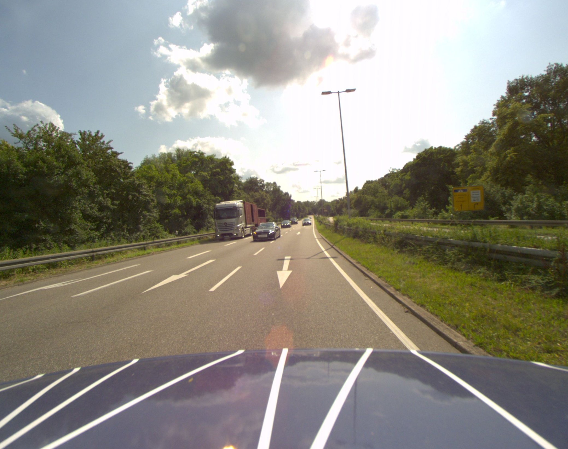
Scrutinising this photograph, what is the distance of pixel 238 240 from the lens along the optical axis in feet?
77.8

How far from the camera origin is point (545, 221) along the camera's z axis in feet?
56.5

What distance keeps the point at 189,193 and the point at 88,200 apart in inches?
611

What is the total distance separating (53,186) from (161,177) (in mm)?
18134

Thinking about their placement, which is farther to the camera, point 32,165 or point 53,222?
point 53,222

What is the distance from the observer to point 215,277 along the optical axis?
771cm

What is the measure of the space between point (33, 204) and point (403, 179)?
80600 millimetres

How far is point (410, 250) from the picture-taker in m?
8.18

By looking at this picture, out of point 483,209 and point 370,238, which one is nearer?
point 370,238

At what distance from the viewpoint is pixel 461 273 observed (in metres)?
5.48

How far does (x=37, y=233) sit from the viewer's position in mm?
12332

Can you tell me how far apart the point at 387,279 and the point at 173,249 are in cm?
1566

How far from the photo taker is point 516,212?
19894mm

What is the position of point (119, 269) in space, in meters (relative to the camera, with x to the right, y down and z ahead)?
(-7.11, 1.95, 10.81)

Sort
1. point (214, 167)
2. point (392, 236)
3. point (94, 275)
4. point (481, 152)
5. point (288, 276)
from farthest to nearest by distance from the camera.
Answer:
point (214, 167)
point (481, 152)
point (94, 275)
point (392, 236)
point (288, 276)

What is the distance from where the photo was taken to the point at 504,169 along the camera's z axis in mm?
24957

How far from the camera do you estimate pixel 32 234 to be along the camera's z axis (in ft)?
41.4

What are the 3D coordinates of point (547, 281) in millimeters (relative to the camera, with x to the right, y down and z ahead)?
(3820, 818, 3584)

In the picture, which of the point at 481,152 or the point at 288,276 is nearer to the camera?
the point at 288,276

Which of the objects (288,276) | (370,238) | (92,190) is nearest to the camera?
(288,276)

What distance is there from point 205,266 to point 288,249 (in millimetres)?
5500

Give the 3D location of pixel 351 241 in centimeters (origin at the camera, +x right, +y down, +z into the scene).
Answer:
(391, 97, 1446)

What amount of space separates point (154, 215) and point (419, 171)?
59087mm
